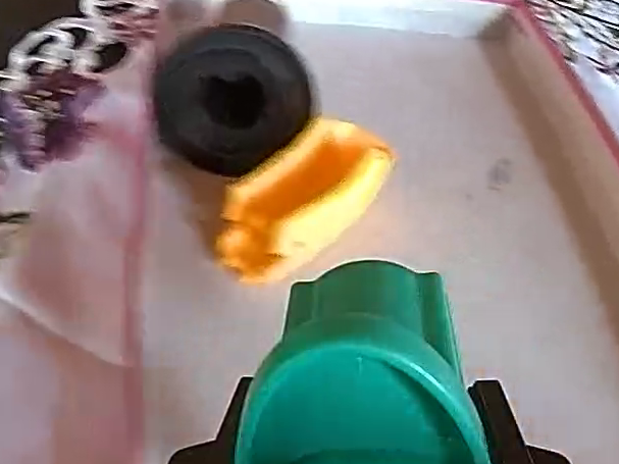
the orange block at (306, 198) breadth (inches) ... 1.4
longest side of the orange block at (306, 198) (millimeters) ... 69
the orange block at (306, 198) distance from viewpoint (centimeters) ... 20.3
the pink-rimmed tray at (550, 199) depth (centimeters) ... 26.4
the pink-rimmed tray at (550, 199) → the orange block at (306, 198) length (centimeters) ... 11.6
